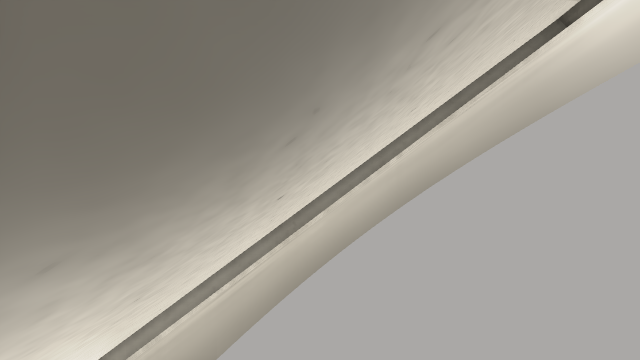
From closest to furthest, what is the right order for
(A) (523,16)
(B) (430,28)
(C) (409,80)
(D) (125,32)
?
(D) (125,32) → (B) (430,28) → (C) (409,80) → (A) (523,16)

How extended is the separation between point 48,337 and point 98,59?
20.31 inches

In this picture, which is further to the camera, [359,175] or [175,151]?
[359,175]

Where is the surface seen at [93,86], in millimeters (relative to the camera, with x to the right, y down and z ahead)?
(-93, -38, 98)

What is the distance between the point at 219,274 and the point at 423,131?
170.3 centimetres

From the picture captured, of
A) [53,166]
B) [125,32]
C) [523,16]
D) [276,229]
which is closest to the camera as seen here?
[125,32]

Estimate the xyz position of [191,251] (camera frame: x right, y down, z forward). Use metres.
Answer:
(-0.269, 0.150, 0.503)

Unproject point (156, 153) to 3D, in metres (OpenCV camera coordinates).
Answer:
(-0.109, -0.018, 0.160)

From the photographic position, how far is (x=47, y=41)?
78 millimetres

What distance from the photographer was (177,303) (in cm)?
150.0

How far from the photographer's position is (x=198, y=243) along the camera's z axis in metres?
0.480

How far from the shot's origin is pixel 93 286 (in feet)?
0.990

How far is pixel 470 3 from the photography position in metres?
0.304

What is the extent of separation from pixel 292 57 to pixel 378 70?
0.168m

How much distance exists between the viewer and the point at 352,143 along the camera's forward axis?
651 mm

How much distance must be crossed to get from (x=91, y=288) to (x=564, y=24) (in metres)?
3.112

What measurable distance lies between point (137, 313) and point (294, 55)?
100.9 cm

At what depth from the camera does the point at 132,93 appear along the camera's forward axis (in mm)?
112

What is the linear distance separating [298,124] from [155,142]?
0.156 meters

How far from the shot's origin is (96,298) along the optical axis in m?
0.354

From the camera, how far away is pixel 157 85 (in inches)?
4.61

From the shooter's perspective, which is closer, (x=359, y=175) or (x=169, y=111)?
(x=169, y=111)

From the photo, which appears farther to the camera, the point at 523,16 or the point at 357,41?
the point at 523,16
